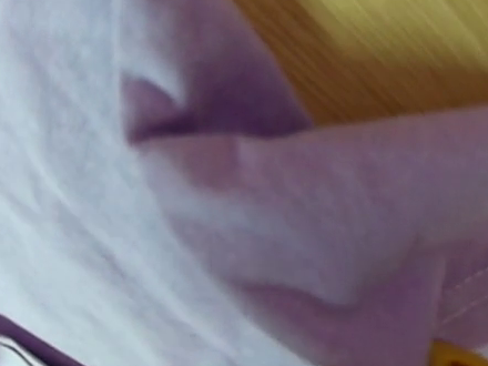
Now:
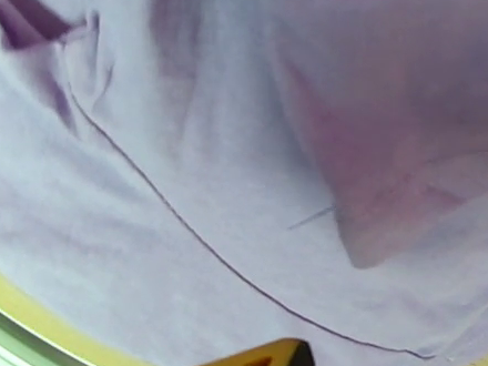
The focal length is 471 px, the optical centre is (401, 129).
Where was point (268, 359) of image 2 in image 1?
on the gripper
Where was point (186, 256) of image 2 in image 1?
out of view
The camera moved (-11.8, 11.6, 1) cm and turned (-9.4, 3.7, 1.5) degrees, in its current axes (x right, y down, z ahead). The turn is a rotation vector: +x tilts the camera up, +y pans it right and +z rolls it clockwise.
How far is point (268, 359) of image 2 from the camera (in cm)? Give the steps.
In image 1: it moves with the camera, so can't triangulate
Depth ≈ 7.7 cm
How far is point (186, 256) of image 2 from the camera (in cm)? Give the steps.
In image 1: out of view, so can't triangulate
Depth ≈ 13.2 cm
